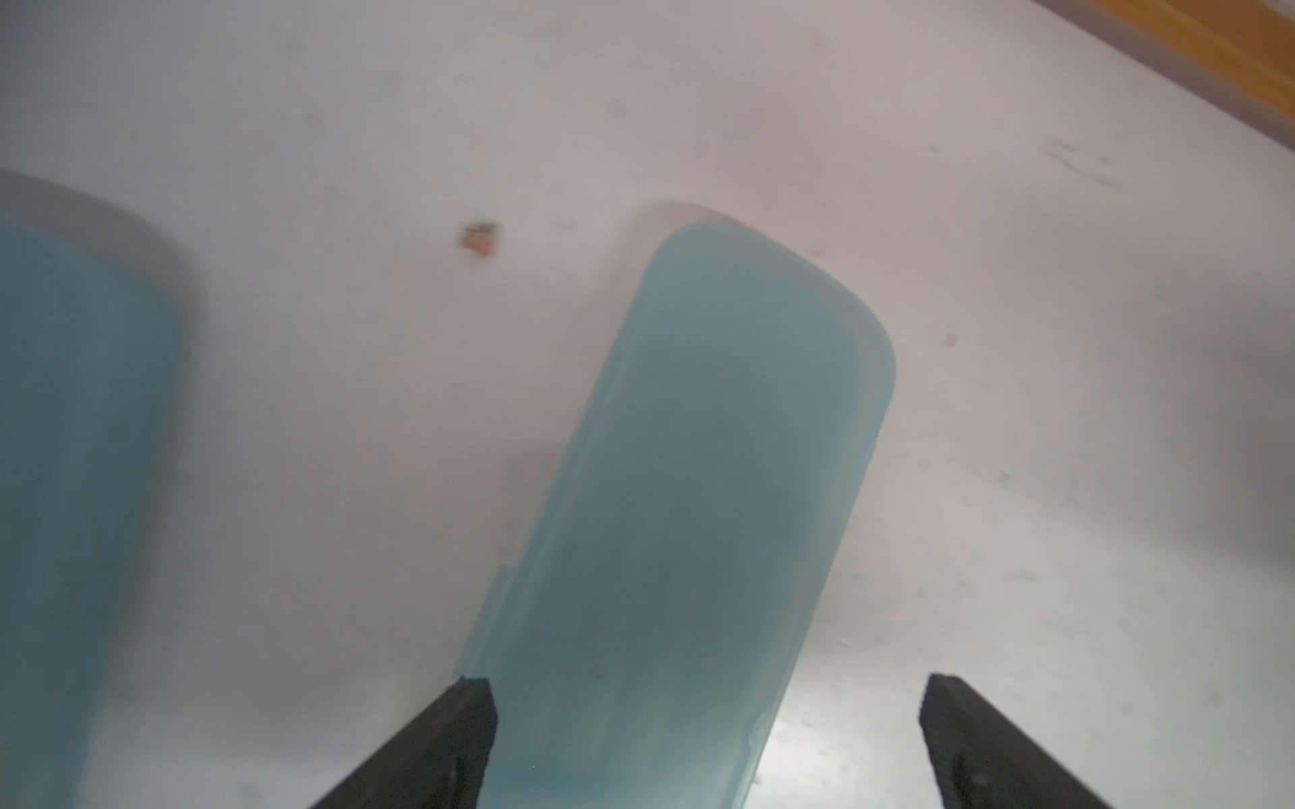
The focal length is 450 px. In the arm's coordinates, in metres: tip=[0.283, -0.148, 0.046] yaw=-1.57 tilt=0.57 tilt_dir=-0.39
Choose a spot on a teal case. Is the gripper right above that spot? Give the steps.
Teal case: pixel (641, 630)
Spot straight below the gripper: (662, 636)
Gap right in the image: about -0.006 m
Gap up in the image: about 0.002 m
Image right, in the arm's axes = (cos(yaw), sin(yaw)) = (cos(-1.57), sin(-1.57)) = (0.001, -1.000)
Image up, in the arm's axes = (-sin(yaw), cos(yaw)) = (1.000, 0.001)
Move = gap right * image right + gap up * image up = -0.006 * (0.001, -1.000) + 0.002 * (1.000, 0.001) = (0.002, 0.006) m
New position = tip + move = (0.283, -0.148) + (0.002, 0.006) = (0.285, -0.142) m
Distance to move = sqrt(0.002^2 + 0.006^2) = 0.006 m
Lined up (within 0.02 m)? 0.006 < 0.02, so yes
